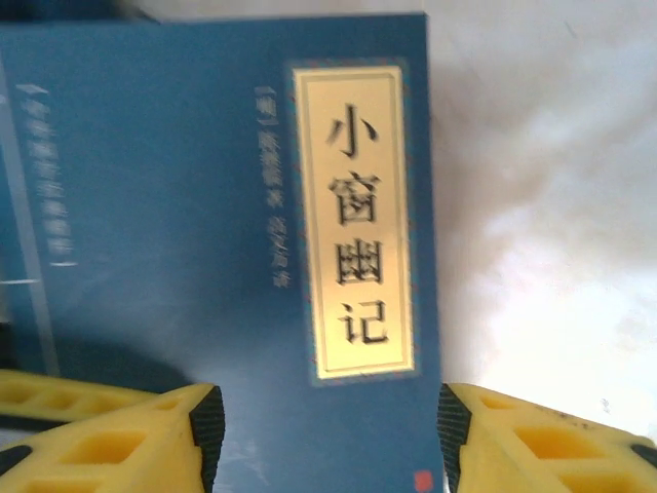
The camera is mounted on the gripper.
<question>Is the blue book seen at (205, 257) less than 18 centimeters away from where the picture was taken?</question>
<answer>Yes.</answer>
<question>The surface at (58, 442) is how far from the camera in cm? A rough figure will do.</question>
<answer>7 centimeters.</answer>
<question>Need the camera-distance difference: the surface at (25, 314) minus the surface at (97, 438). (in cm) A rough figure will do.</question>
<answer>4 centimeters.</answer>
